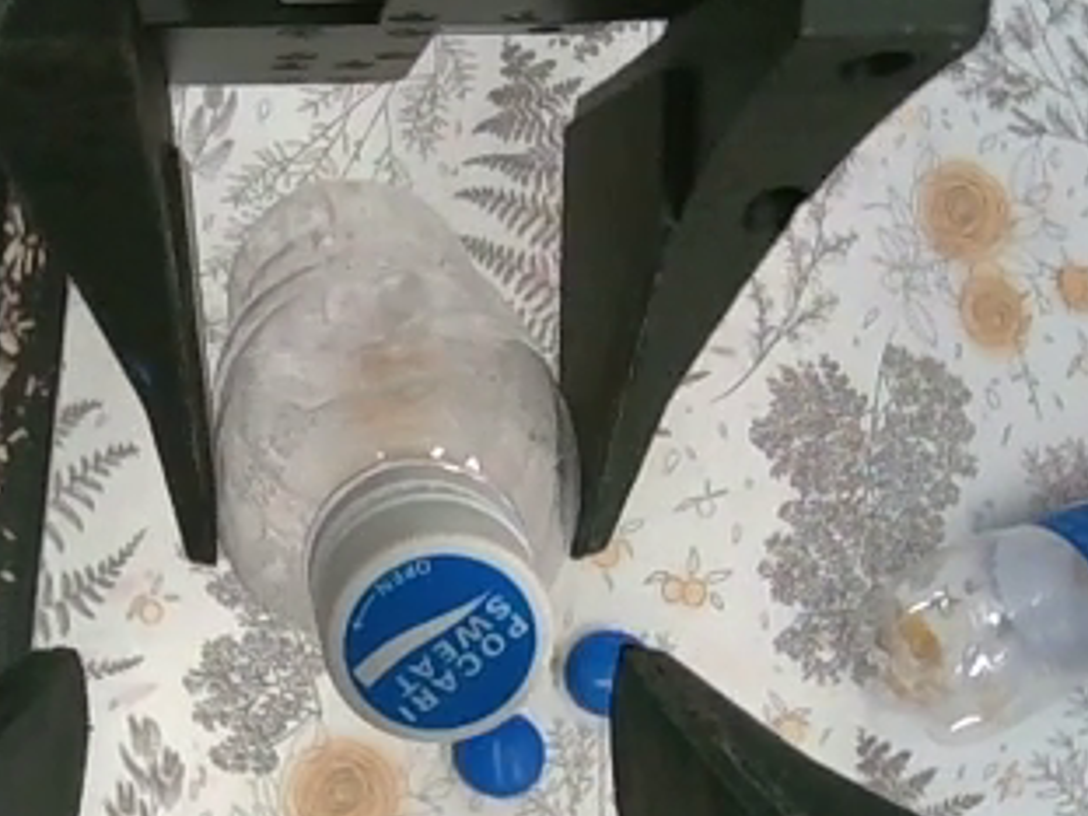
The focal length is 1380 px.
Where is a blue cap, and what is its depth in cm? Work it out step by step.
Pixel: (505, 761)
Opposite edges: (462, 780), (544, 742)
Apparent size = sqrt((544 - 462)^2 + (780 - 742)^2) = 90 px
Physical size: about 3.1 cm
Depth = focal length * physical size / apparent size = 1380 * 3.1 / 90 = 47.5 cm
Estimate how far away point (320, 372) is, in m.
0.22
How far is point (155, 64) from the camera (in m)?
0.17
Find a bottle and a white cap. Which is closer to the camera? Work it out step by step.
Bottle: at (397, 457), depth: about 19.9 cm
White cap: at (435, 621), depth: about 17.2 cm
Depths: 17.2 < 19.9
Answer: white cap
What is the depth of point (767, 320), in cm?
51.4
